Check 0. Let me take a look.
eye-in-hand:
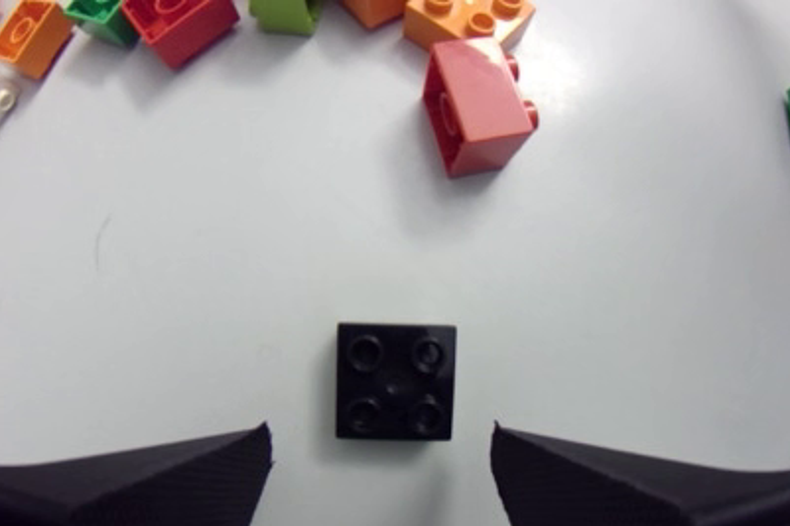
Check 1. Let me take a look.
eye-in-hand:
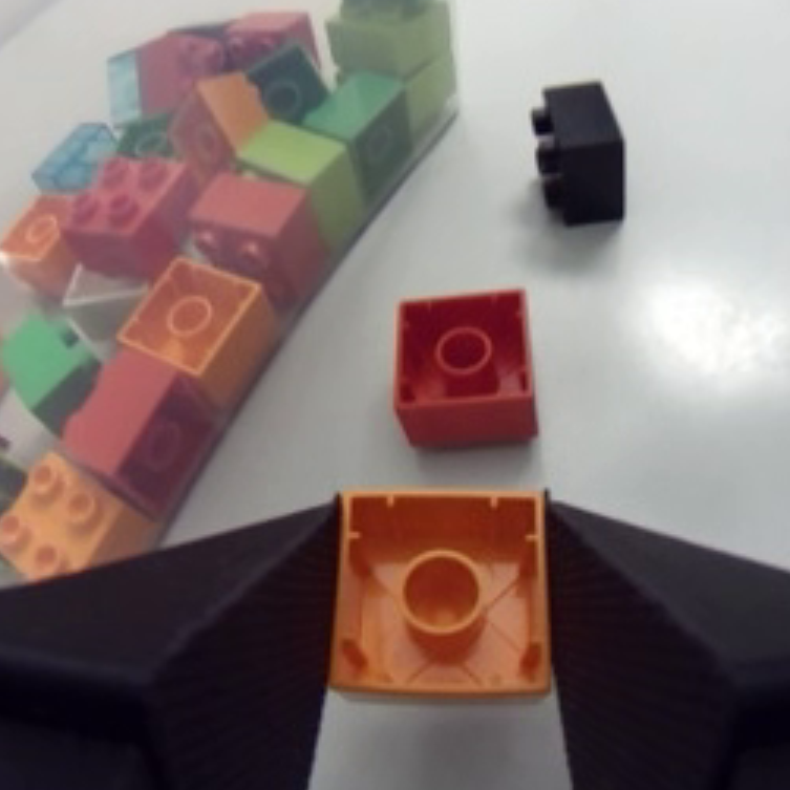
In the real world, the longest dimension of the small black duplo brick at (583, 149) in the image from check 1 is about 4.3 cm.
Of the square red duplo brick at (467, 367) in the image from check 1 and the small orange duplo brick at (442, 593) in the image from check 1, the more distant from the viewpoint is the square red duplo brick.
